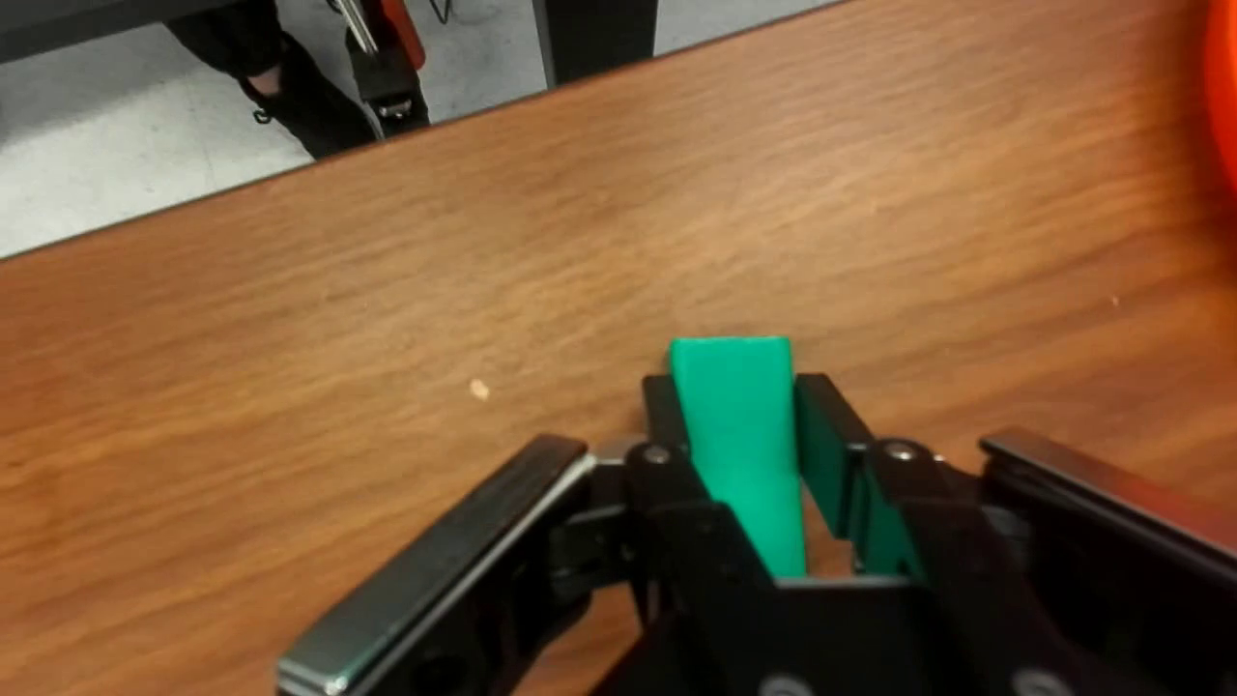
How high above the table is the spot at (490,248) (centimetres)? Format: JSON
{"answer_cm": 0.0}

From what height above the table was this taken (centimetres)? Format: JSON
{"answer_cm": 19.1}

